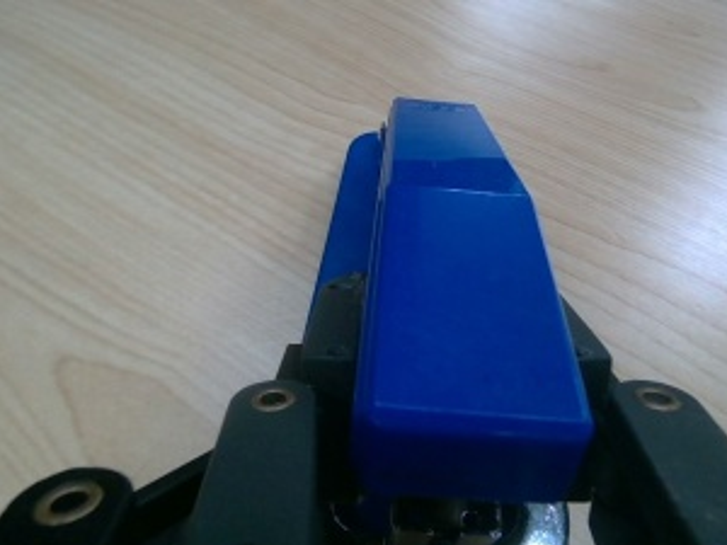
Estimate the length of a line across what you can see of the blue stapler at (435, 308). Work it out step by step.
True size ≈ 3.0 cm
Edge pixels: (362, 325), (554, 283)
Size in the image = √((554 − 362)² + (325 − 283)²) = 197 px
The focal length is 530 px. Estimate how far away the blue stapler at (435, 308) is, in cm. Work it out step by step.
Distance from the camera = focal length × true size ÷ size in the image = 530 × 3.0 ÷ 197 = 8.1 cm
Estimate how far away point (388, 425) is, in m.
0.062
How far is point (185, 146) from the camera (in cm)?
17.5
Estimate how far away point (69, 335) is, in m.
0.129
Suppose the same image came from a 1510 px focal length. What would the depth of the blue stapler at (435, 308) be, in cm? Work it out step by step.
Distance from the camera = focal length × true size ÷ size in the image = 1510 × 3.0 ÷ 197 = 23.0 cm
